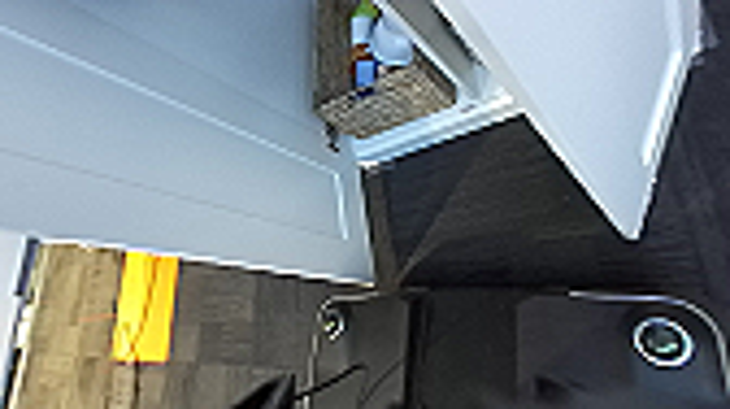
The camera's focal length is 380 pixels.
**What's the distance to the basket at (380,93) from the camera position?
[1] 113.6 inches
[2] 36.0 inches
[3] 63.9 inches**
[2]

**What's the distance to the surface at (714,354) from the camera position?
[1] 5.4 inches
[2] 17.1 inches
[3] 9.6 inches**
[2]

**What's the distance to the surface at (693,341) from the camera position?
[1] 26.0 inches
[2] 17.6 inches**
[2]

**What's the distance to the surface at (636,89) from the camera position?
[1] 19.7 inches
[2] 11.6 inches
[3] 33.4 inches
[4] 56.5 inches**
[1]

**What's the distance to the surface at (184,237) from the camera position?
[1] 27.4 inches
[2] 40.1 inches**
[1]

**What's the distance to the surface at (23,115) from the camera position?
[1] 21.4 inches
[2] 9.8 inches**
[1]

